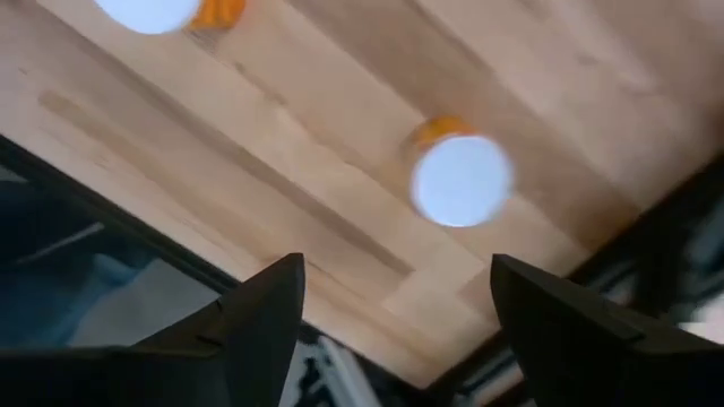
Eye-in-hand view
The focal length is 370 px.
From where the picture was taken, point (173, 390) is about forty-six millimetres away.
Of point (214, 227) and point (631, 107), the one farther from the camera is point (214, 227).
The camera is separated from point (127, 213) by two hundred seventy-two millimetres.
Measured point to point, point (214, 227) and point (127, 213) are sixty-six millimetres apart.
